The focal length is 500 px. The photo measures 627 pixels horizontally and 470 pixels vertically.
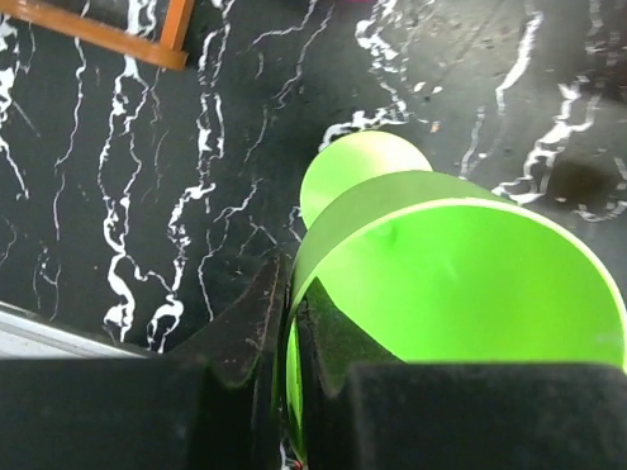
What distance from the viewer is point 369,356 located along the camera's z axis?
0.265 ft

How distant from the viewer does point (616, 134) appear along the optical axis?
12.50 inches

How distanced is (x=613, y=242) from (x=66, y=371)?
0.378 meters

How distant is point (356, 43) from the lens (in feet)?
1.031

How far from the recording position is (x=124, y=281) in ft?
1.273

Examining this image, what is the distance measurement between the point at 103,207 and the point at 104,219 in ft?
0.033

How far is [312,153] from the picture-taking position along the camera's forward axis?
13.40 inches

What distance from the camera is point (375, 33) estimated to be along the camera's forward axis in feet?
1.021

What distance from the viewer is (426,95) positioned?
0.321m

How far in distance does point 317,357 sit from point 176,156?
0.298 m

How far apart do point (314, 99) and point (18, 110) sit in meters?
0.218

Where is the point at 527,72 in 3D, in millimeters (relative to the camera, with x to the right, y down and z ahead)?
(135, -102, 311)

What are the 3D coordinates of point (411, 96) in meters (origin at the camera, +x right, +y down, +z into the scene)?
(0.064, -0.090, 0.322)

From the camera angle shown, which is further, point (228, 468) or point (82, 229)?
point (82, 229)

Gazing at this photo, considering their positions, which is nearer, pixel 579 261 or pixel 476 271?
pixel 579 261

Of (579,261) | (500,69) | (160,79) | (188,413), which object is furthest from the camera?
(160,79)

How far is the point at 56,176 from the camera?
1.195ft

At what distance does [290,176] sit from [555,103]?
178 mm

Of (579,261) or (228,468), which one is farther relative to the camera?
(579,261)

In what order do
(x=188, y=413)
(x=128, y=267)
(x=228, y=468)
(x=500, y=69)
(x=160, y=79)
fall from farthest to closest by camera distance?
(x=128, y=267) → (x=160, y=79) → (x=500, y=69) → (x=228, y=468) → (x=188, y=413)

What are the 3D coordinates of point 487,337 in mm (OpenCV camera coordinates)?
(53, 31, 154)

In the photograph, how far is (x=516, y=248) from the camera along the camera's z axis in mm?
145

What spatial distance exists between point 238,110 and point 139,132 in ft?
0.244
